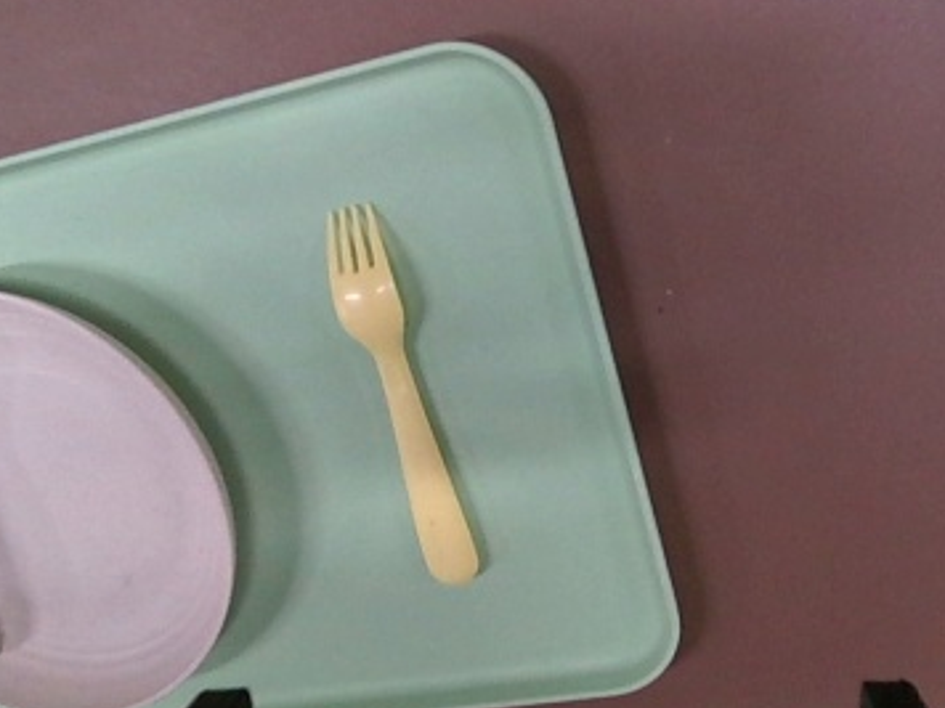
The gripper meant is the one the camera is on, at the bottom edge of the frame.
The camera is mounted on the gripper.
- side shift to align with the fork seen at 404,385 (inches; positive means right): -2.9
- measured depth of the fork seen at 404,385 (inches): 15.7
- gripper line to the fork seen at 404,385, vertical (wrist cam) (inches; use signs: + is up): 0.3
